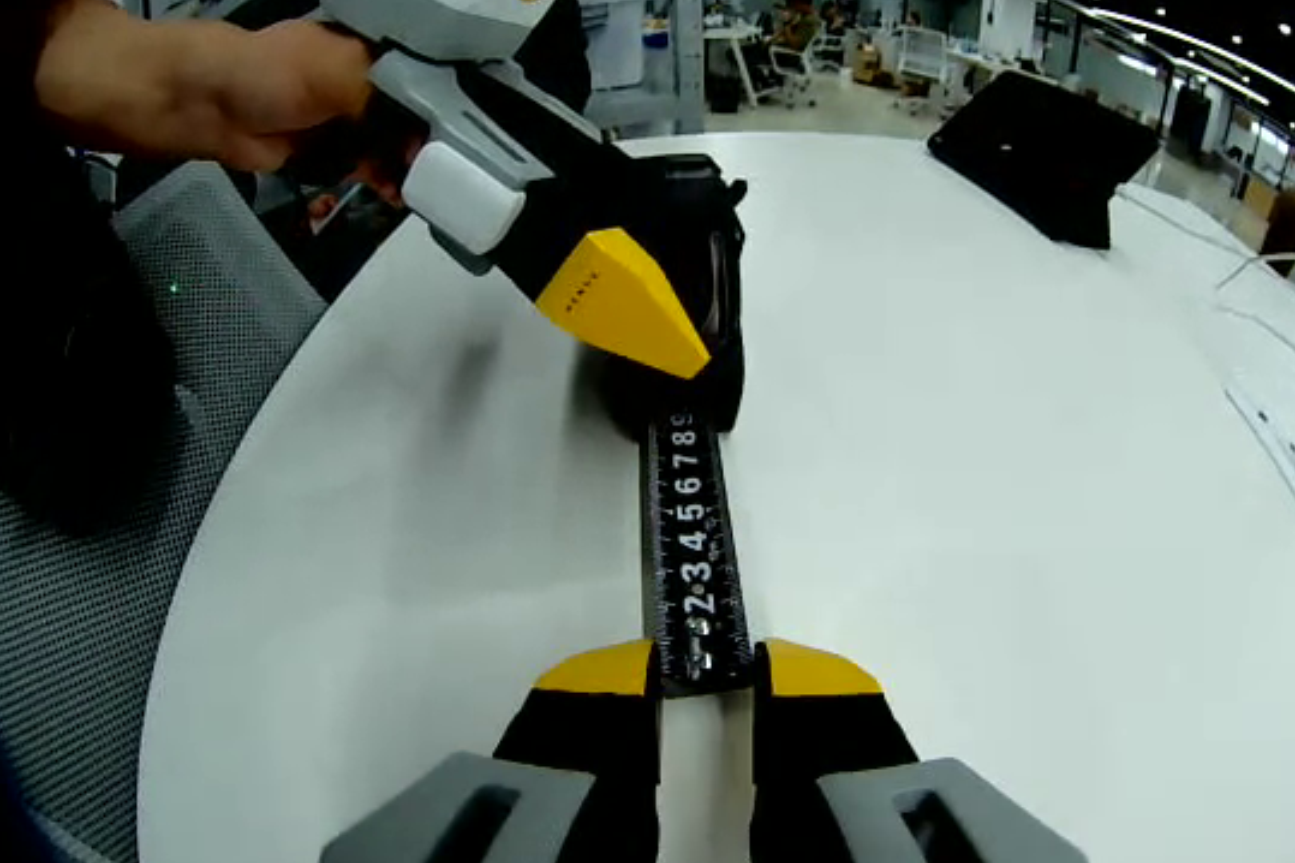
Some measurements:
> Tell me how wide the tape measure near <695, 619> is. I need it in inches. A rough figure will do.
1 in
